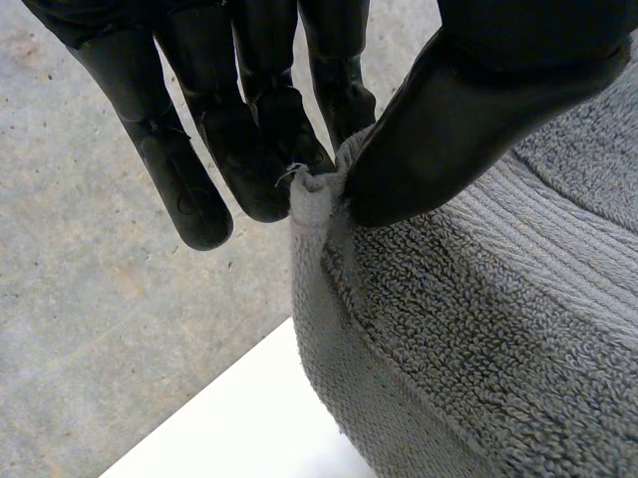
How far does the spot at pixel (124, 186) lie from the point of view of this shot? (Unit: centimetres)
43.5
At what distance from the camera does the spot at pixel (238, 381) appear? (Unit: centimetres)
43.0
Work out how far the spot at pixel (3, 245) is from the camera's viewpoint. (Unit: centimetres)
39.1
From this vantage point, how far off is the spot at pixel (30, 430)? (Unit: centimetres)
39.6
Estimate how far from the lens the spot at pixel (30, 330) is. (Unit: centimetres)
39.8
